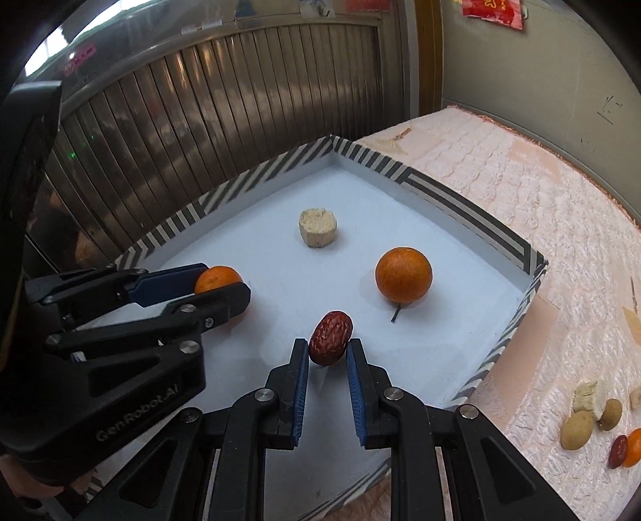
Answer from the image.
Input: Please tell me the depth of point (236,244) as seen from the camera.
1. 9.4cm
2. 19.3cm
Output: 2. 19.3cm
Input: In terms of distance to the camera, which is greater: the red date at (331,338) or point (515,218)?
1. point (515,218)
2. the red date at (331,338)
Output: 1. point (515,218)
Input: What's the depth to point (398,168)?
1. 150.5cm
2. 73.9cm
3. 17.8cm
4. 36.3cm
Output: 3. 17.8cm
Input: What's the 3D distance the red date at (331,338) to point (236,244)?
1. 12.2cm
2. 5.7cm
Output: 1. 12.2cm
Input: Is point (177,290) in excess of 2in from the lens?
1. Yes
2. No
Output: 1. Yes
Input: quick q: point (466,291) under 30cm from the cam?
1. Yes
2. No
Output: 1. Yes
